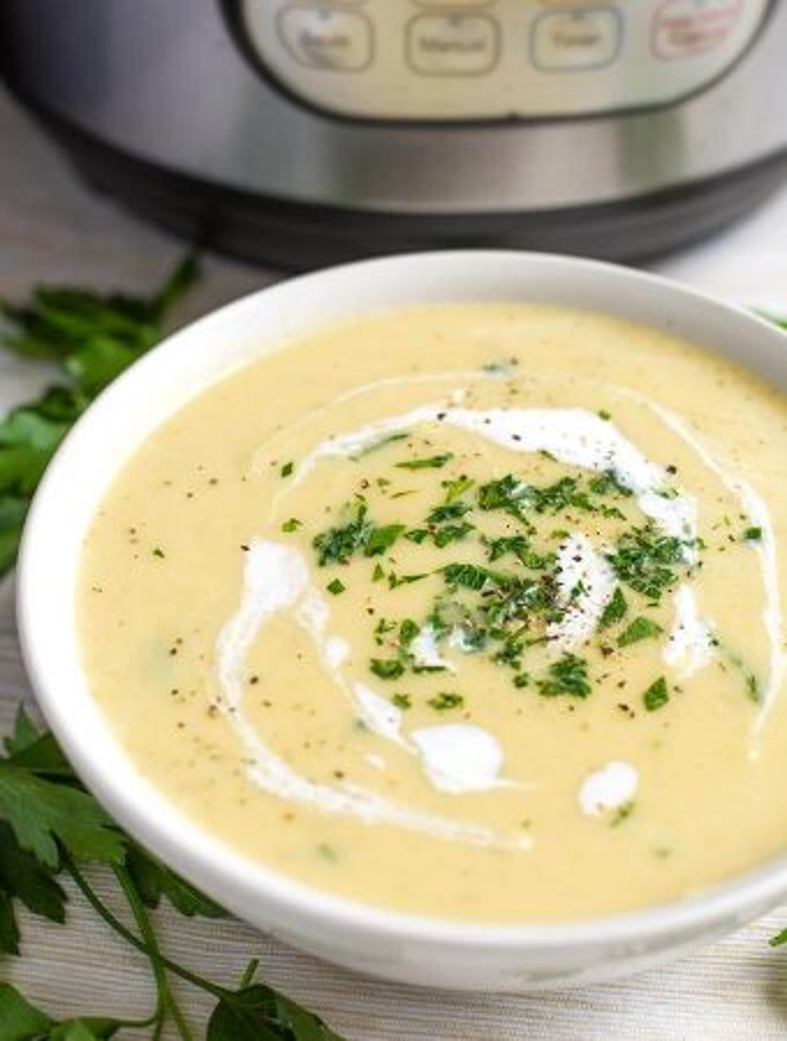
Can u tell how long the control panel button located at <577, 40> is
0.9 in
